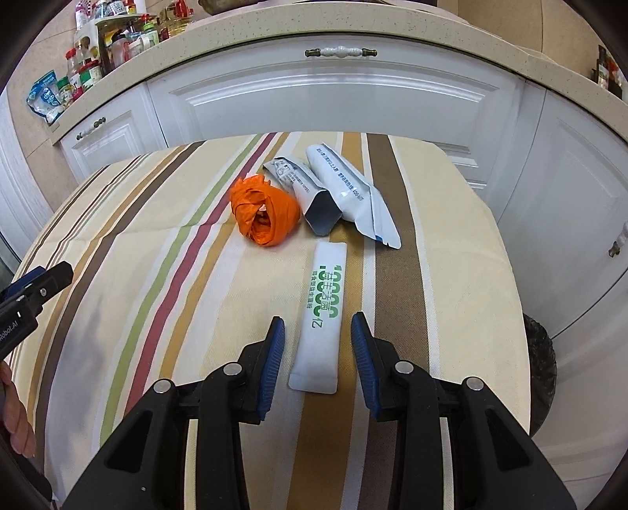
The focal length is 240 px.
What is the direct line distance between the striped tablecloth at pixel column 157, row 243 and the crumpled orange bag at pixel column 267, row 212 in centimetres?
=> approx. 11.8 cm
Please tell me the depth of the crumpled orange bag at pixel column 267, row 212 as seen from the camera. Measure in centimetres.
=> approx. 14.2 cm
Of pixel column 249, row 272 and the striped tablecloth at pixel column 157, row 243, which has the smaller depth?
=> pixel column 249, row 272
